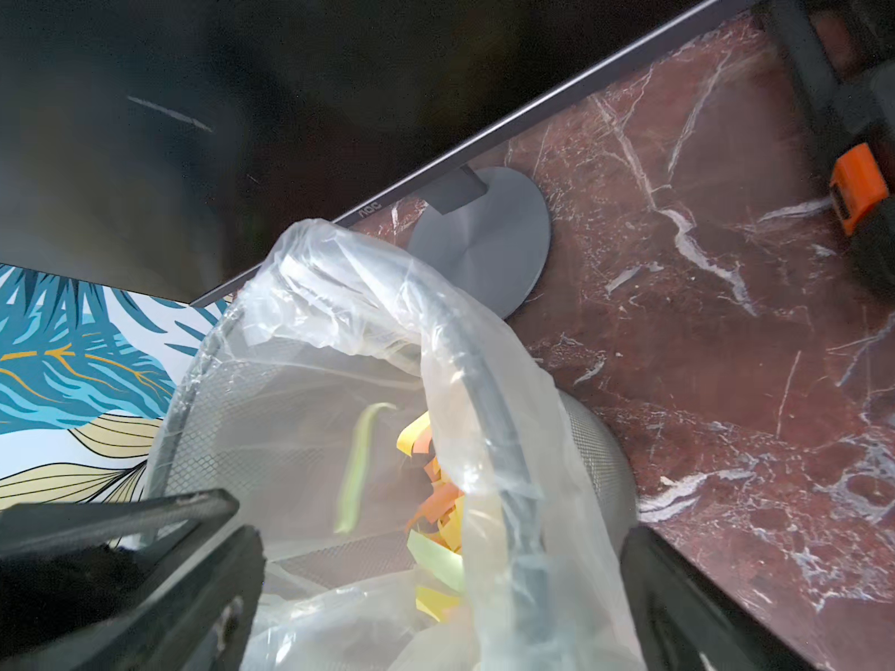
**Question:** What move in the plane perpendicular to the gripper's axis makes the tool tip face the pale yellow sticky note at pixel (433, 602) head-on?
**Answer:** 0.6 centimetres to the left / 16.5 centimetres down.

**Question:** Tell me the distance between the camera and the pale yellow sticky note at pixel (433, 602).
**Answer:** Around 24.1 centimetres.

